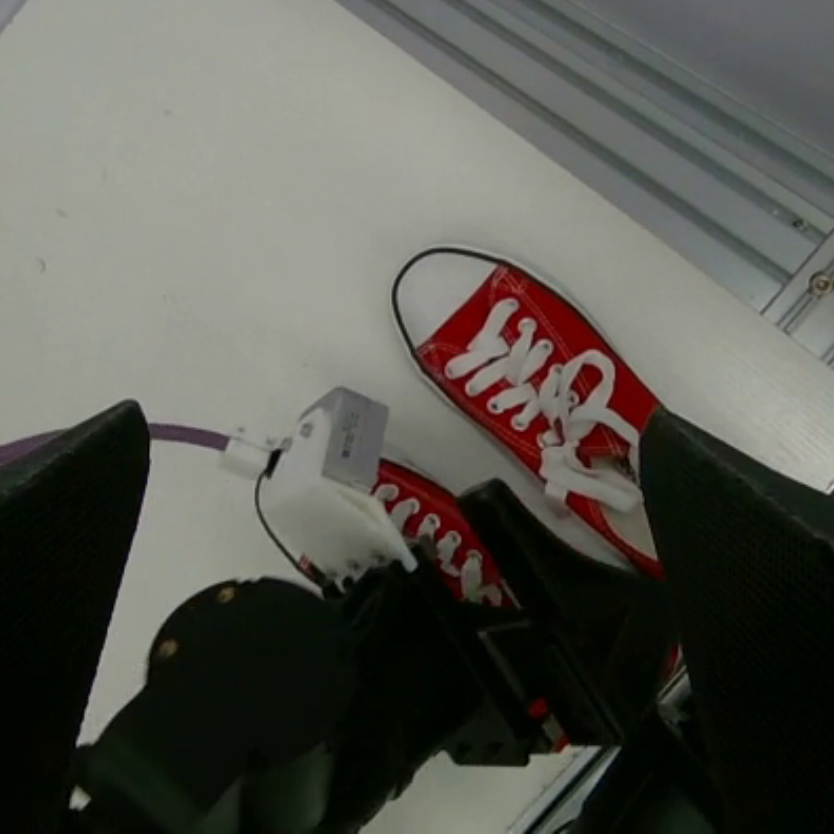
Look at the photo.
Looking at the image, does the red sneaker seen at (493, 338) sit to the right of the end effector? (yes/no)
Yes.
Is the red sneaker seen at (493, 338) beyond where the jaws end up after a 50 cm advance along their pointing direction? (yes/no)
No.
